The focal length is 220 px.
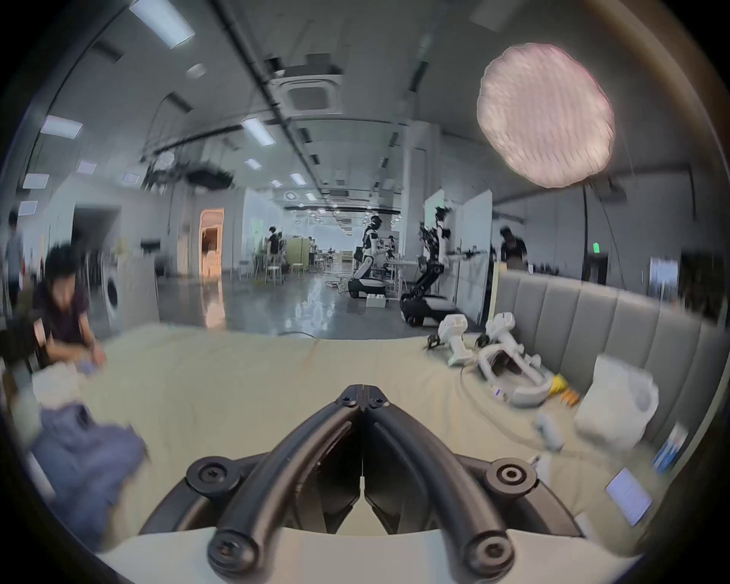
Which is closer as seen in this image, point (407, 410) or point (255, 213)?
point (407, 410)

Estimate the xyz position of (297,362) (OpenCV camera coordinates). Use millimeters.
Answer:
(-243, 254, 728)

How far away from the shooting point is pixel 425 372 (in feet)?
2.299

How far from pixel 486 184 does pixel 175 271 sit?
10623mm

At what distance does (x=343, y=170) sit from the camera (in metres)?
6.621

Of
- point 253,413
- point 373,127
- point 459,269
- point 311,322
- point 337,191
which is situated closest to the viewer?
point 253,413

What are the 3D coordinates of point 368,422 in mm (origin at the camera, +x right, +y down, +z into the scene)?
(2, 57, 84)

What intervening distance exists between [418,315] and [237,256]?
5.988 m

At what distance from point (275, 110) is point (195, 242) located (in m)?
5.144

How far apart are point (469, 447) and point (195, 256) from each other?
8.121 metres

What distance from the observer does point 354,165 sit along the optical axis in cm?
650.8

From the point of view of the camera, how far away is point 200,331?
88.8cm

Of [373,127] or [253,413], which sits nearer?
[253,413]

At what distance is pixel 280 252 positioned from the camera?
6.198 meters

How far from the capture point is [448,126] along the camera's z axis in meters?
4.653

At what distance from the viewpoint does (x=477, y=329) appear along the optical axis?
7.908 feet

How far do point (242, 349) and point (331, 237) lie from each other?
650.7 centimetres

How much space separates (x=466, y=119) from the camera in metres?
4.025

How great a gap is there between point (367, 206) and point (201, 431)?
7.480 meters

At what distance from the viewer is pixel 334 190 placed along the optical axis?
7010 millimetres

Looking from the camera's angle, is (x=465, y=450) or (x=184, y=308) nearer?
(x=465, y=450)

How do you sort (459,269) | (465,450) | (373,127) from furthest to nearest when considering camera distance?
(373,127) → (459,269) → (465,450)

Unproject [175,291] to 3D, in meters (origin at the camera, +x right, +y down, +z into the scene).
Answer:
(-4.498, -0.012, 3.810)
